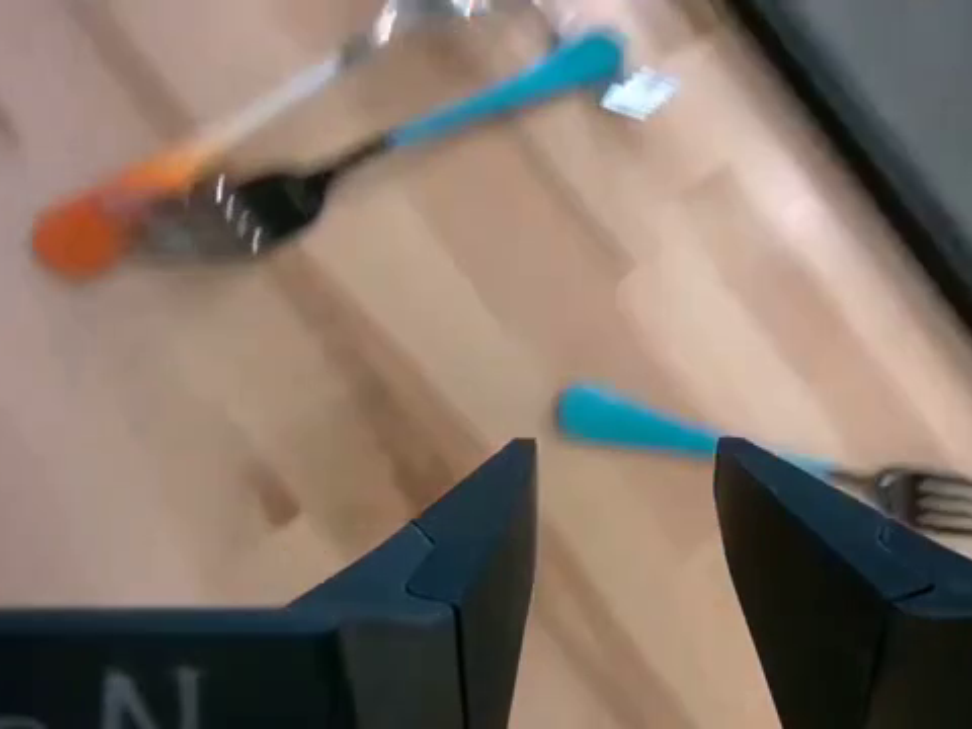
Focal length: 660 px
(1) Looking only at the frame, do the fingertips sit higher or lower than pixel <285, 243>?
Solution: lower
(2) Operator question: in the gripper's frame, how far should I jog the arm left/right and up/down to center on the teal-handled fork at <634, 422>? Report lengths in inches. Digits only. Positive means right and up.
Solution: 0.4, -2.0
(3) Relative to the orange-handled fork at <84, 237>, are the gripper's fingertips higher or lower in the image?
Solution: lower
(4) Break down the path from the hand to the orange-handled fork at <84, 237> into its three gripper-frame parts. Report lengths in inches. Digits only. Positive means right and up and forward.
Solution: -6.2, 0.8, 3.9
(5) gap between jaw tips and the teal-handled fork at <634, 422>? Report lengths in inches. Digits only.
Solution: 5.2
